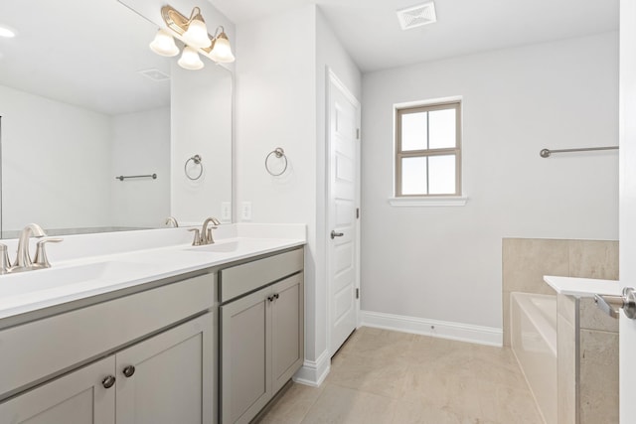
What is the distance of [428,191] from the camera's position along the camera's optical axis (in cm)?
290

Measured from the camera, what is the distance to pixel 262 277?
1599 millimetres

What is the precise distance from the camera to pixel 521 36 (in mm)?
2387

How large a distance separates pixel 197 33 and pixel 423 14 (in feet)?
4.83

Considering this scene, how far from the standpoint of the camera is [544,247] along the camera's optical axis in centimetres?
248

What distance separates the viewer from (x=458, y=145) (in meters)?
2.78

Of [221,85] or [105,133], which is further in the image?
[221,85]

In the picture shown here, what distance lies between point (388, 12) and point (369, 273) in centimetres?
212

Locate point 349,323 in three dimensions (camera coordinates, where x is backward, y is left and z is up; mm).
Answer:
(-2709, -268, -953)

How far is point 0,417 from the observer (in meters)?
0.68

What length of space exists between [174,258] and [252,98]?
128 centimetres

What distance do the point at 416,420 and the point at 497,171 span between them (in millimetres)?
1954

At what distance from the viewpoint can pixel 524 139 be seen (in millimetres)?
2521

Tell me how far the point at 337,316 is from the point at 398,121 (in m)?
1.87

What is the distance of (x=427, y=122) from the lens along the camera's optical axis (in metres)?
2.91

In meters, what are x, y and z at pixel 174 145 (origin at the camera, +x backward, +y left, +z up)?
(-1.84, 0.84, 0.39)

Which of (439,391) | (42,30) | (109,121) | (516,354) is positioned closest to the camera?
(42,30)

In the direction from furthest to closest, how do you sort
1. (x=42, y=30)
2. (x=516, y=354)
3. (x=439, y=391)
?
1. (x=516, y=354)
2. (x=439, y=391)
3. (x=42, y=30)

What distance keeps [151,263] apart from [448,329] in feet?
8.04

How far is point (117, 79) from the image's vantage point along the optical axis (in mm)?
1549

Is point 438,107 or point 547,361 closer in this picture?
point 547,361

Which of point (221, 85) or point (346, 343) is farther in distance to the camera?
point (346, 343)

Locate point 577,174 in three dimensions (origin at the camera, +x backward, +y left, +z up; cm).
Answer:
(-239, -197, 29)
